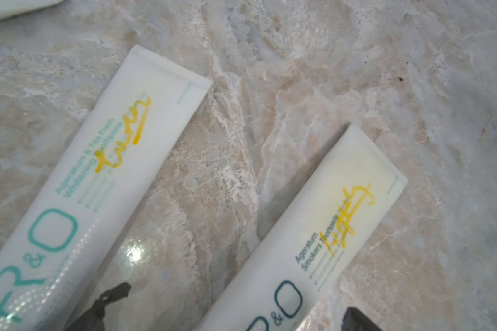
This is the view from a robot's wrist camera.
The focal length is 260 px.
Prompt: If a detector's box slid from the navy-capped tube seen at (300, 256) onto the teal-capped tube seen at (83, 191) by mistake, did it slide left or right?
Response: Left.

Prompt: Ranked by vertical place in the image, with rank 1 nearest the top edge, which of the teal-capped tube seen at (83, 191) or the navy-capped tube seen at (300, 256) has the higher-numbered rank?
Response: The navy-capped tube.

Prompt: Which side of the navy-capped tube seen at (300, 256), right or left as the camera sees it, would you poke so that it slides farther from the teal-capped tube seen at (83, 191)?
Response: Left.

